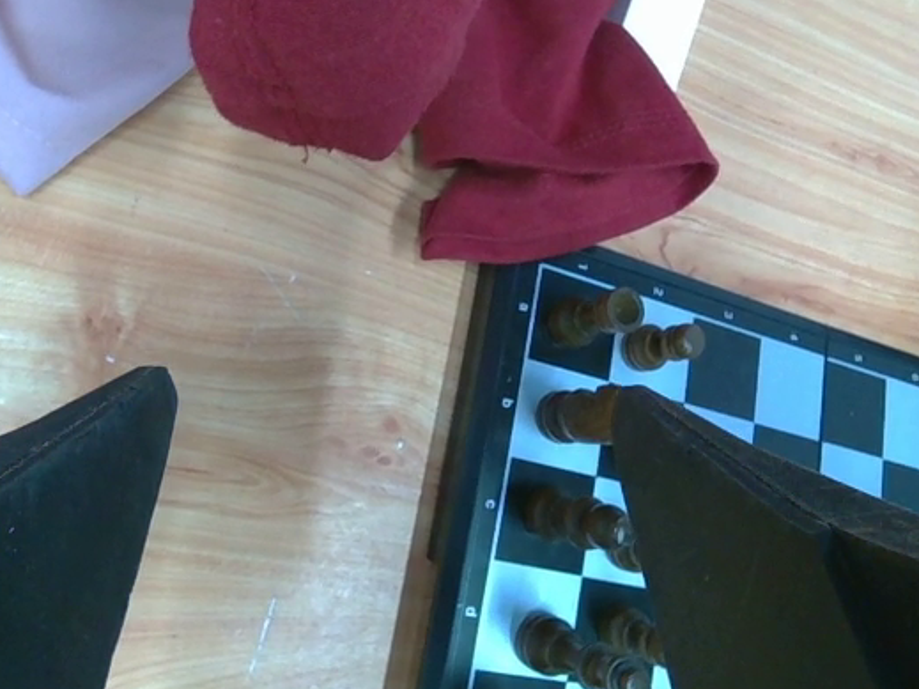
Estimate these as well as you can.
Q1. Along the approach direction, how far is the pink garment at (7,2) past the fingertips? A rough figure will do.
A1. 0.11 m

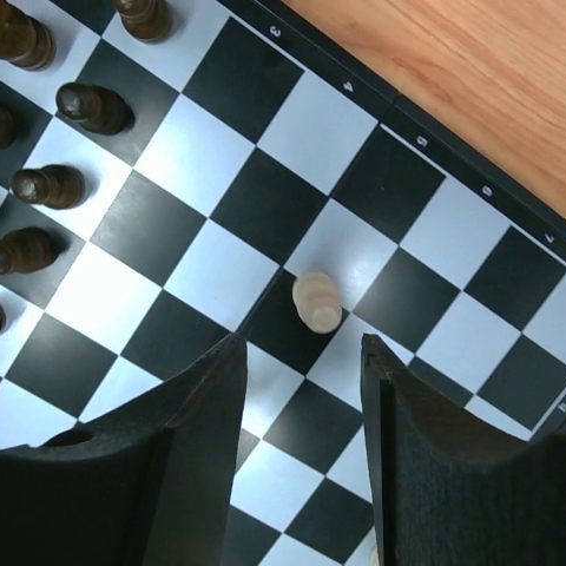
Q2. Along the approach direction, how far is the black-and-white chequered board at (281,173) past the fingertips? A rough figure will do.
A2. 0.07 m

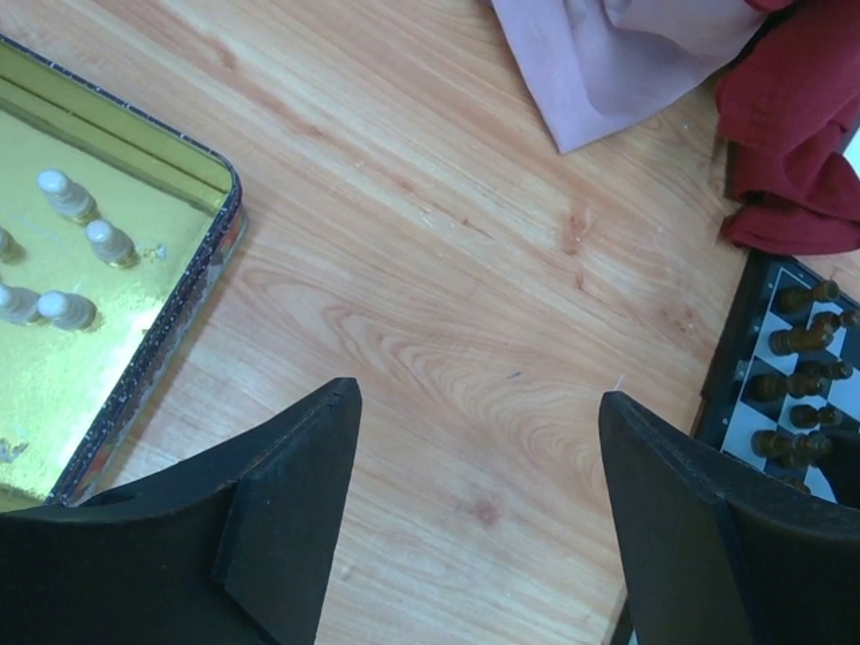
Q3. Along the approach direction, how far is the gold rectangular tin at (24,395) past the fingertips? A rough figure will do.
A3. 0.05 m

